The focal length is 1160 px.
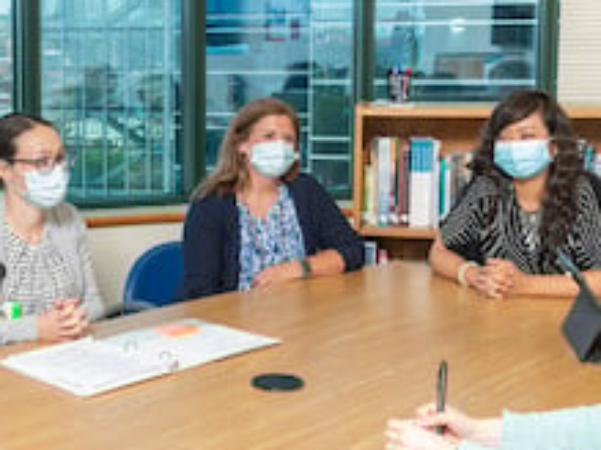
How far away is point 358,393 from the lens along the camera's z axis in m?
2.25

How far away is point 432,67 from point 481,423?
335cm

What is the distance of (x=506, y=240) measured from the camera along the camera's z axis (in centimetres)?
344

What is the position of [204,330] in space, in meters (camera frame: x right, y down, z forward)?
(-0.22, 0.24, 2.67)

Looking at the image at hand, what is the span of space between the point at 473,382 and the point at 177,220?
261 centimetres

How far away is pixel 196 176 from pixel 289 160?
1.61 meters

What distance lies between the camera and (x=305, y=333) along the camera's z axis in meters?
2.73

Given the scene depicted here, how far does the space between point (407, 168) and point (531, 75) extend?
1.08m

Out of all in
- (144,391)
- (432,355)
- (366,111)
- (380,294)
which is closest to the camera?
(144,391)

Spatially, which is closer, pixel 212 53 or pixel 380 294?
pixel 380 294

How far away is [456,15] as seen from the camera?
17.0 ft

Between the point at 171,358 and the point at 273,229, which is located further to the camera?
the point at 273,229

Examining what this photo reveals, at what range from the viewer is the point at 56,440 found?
188 centimetres

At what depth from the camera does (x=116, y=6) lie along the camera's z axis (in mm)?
4819

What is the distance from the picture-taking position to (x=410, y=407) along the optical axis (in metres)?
2.18

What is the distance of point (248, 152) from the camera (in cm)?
347

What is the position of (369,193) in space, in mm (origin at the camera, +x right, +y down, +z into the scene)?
(253, -120, 4504)

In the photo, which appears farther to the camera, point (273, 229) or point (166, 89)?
point (166, 89)

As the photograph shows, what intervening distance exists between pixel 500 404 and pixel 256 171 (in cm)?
144

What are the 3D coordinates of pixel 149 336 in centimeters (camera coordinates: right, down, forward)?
(-34, 25, 259)

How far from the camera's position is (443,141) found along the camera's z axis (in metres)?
4.69

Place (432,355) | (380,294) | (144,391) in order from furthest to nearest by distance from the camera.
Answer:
(380,294) > (432,355) > (144,391)

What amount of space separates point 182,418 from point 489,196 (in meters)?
1.67
